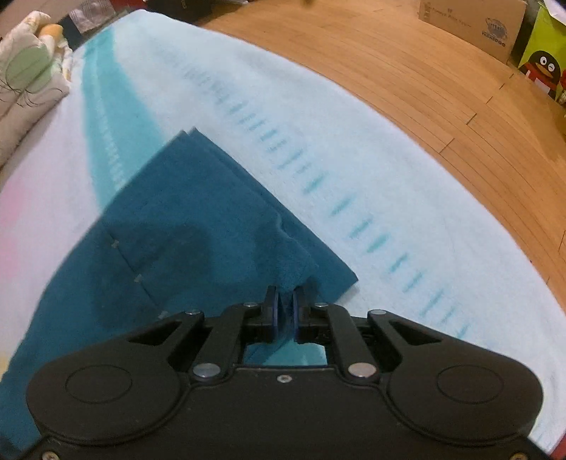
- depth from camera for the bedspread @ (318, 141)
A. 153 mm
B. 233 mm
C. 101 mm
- B. 233 mm
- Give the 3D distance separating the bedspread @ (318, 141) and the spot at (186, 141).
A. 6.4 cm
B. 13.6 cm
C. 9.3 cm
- B. 13.6 cm
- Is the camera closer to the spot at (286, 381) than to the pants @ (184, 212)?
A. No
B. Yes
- B. Yes
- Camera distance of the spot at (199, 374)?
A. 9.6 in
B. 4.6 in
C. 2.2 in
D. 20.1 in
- C. 2.2 in
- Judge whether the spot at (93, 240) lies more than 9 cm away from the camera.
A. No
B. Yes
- B. Yes
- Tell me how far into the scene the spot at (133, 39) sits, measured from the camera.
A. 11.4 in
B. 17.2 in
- B. 17.2 in
